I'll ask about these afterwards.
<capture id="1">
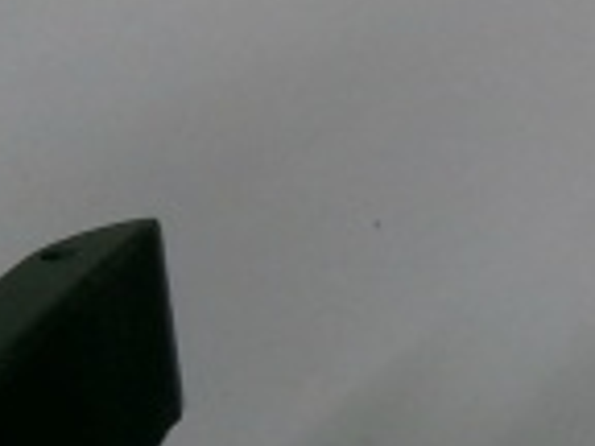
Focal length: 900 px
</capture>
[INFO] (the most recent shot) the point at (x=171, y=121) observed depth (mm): 168
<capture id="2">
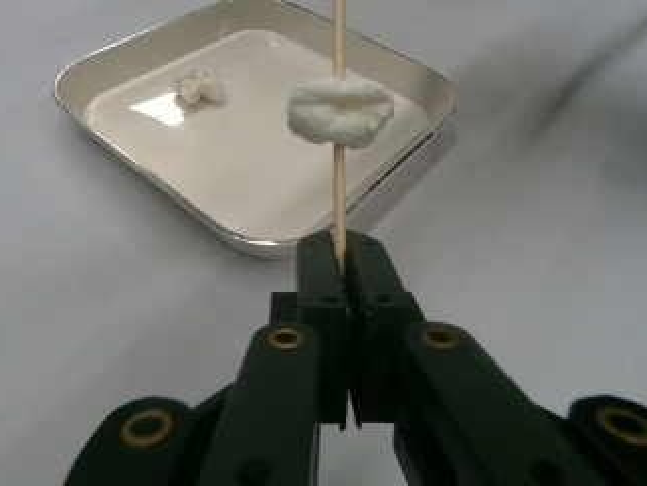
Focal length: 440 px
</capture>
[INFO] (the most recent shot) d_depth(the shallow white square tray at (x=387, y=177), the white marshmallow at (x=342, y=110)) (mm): 77
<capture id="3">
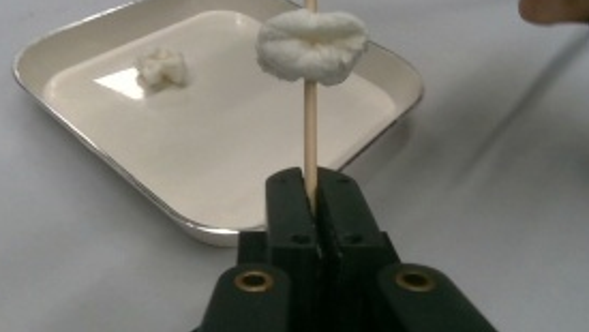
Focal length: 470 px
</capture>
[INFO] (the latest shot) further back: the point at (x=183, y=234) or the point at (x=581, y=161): point at (x=581, y=161)
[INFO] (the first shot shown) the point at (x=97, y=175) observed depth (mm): 164
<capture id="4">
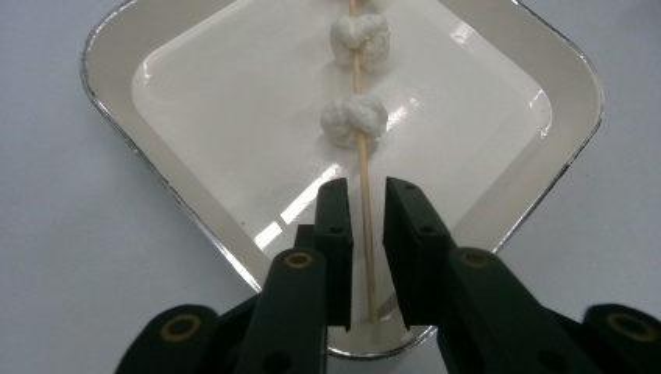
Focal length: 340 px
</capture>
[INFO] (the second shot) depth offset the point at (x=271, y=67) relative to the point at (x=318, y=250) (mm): 146
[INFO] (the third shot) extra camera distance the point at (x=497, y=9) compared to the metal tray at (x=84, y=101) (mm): 140
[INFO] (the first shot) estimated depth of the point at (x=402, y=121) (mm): 161
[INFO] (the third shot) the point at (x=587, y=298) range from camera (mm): 178
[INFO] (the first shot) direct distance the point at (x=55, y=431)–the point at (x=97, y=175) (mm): 90
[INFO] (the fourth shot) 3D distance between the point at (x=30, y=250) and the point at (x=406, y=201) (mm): 120
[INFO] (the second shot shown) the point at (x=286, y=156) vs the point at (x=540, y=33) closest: point at (x=286, y=156)
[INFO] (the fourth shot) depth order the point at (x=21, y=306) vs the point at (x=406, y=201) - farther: point at (x=21, y=306)
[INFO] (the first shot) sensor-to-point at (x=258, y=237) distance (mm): 153
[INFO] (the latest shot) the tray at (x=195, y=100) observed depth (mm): 129
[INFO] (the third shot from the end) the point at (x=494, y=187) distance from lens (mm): 210
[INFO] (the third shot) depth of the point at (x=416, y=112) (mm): 245
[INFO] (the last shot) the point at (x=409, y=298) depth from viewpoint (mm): 72
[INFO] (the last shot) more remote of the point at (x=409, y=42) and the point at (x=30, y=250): point at (x=409, y=42)
